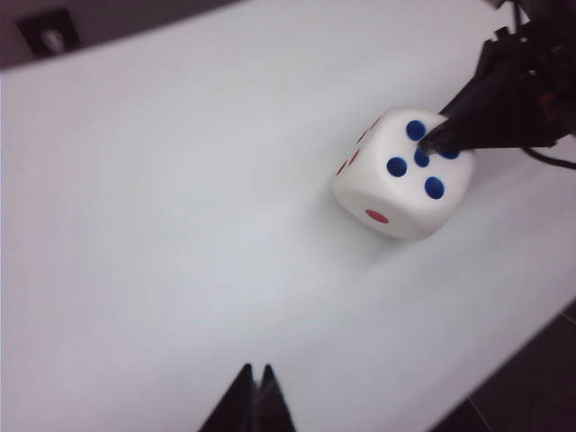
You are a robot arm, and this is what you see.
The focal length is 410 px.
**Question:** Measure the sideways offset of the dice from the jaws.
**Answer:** 8.3 cm right

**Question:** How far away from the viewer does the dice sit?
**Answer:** 29.0 cm

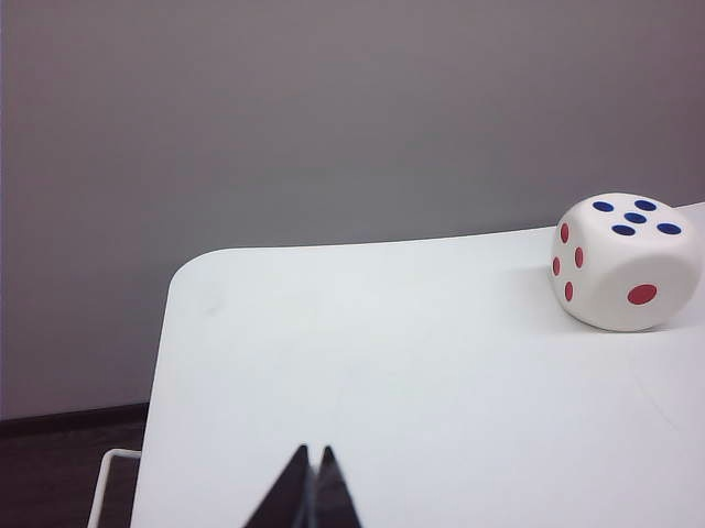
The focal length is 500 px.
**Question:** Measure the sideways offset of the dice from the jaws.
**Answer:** 19.4 cm right

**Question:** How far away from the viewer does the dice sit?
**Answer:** 35.3 cm

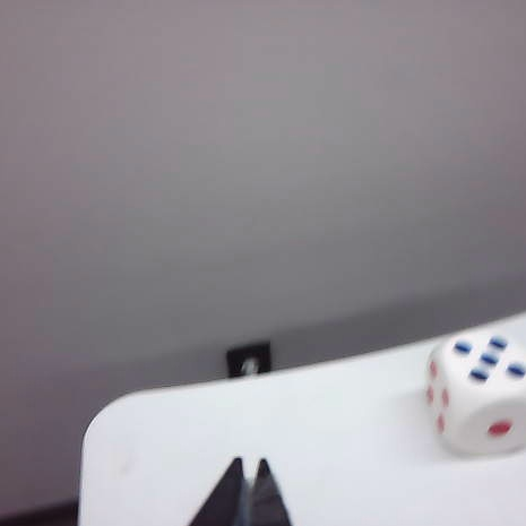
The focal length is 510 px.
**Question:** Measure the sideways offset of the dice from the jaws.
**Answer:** 16.4 cm right

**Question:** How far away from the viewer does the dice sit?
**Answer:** 43.2 cm

